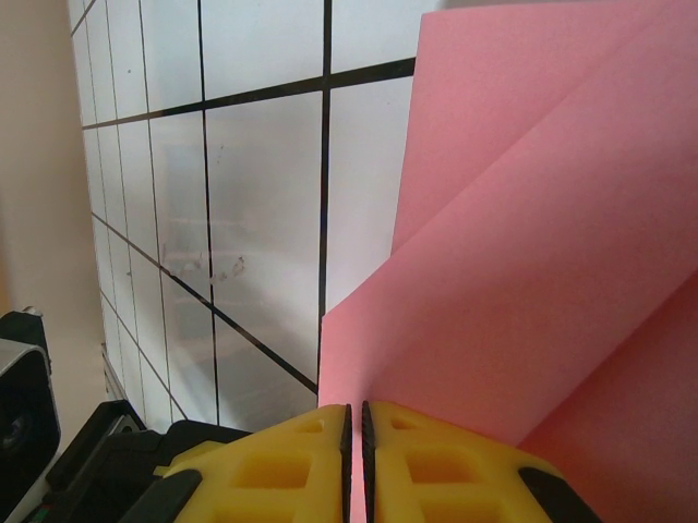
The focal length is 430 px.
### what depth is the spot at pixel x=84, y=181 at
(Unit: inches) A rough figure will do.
22

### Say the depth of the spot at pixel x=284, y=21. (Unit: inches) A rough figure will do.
5

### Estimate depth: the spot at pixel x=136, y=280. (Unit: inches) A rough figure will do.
15

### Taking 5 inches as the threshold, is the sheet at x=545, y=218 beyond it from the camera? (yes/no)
no

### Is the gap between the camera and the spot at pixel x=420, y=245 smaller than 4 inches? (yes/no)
yes

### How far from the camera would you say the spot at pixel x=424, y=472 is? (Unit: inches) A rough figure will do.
3

